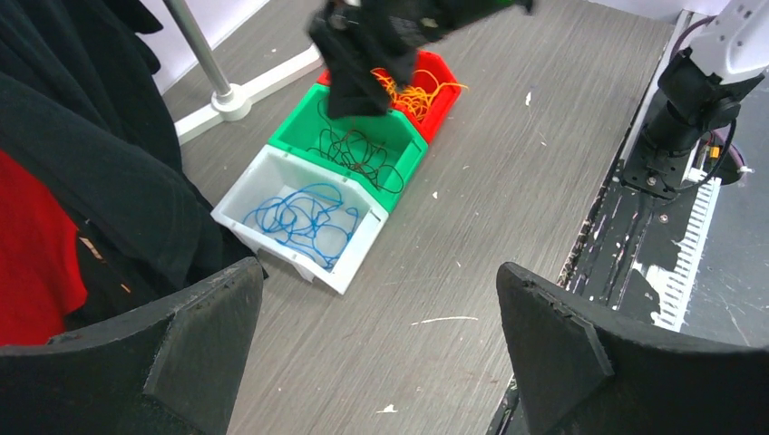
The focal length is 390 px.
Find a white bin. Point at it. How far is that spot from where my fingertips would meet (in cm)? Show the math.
Where the fingertips would meet: pixel (377, 267), depth ~ 14.9 cm
White bin: pixel (278, 172), depth ~ 53.2 cm
Ahead = object depth - fingertip depth = 53.2 - 14.9 = 38.3 cm
Right of the fingertips ~ -14.1 cm
Down from the fingertips ~ -8.2 cm
Straight-line distance = sqrt(ahead**2 + right**2 + down**2) = sqrt(38.3**2 + (-14.1)**2 + (-8.2)**2) = 41.6 cm
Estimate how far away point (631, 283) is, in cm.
47.1
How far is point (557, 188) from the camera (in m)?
0.542
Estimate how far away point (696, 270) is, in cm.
47.4
